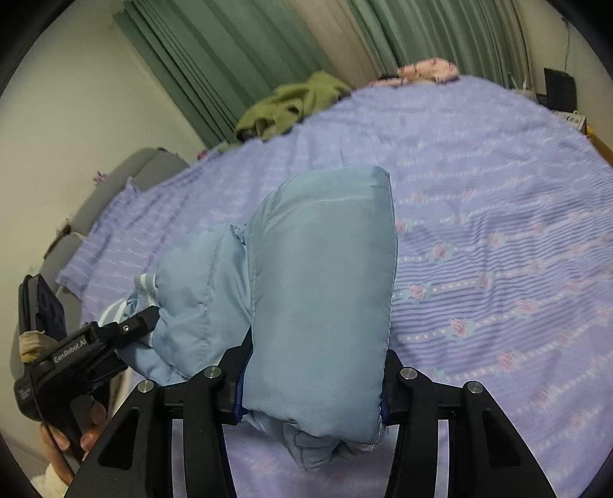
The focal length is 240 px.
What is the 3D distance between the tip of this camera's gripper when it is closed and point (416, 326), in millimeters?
146

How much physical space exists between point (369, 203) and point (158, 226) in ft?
2.91

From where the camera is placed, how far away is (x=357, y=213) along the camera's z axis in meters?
0.11

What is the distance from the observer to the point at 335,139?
56.3cm

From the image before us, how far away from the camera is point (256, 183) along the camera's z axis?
0.58 metres

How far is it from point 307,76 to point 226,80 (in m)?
0.69

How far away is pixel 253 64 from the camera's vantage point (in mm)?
1378

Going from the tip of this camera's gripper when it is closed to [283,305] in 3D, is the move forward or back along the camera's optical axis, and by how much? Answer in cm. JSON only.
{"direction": "back", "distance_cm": 3.2}

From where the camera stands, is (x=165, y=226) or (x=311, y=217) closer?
(x=311, y=217)

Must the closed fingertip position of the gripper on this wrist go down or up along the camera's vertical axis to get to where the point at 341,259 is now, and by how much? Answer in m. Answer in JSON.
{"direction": "up", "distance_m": 0.039}

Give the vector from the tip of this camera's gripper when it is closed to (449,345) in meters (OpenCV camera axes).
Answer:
(0.137, 0.043, 0.065)

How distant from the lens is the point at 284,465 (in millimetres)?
168

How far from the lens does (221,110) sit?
1.66m

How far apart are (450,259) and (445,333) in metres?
0.09

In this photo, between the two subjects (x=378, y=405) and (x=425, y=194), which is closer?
(x=378, y=405)

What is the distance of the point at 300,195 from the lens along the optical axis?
12.1 centimetres

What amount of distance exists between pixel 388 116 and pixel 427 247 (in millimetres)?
511

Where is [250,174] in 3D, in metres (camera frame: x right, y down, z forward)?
(-0.175, -0.268, 0.653)

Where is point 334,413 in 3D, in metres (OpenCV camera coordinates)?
(0.009, 0.053, 0.072)

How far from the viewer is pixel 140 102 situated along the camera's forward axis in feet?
4.35

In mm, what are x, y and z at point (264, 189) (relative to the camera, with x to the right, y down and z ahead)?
(-108, -179, 535)

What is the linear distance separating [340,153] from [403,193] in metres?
0.22

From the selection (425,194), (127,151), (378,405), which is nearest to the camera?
(378,405)

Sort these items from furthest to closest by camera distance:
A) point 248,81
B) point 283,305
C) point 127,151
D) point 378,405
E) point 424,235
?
point 248,81 → point 127,151 → point 424,235 → point 283,305 → point 378,405

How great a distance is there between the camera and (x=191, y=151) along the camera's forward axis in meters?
1.94

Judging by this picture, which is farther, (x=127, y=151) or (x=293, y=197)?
(x=127, y=151)

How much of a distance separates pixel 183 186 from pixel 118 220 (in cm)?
40.0
